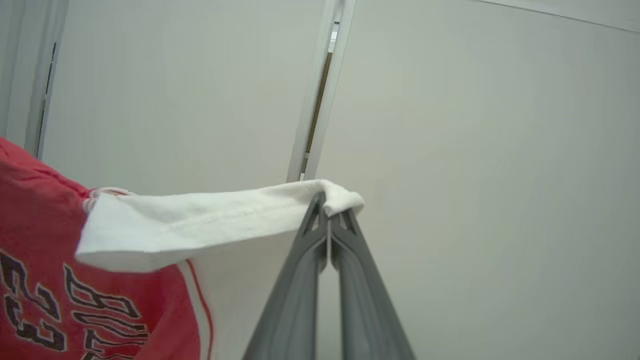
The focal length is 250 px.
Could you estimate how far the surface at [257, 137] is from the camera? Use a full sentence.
The depth at the surface at [257, 137] is 73.6 cm.
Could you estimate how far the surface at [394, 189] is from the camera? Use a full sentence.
The depth at the surface at [394, 189] is 66.5 cm.
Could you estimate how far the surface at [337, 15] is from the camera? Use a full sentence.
The depth at the surface at [337, 15] is 69.3 cm.
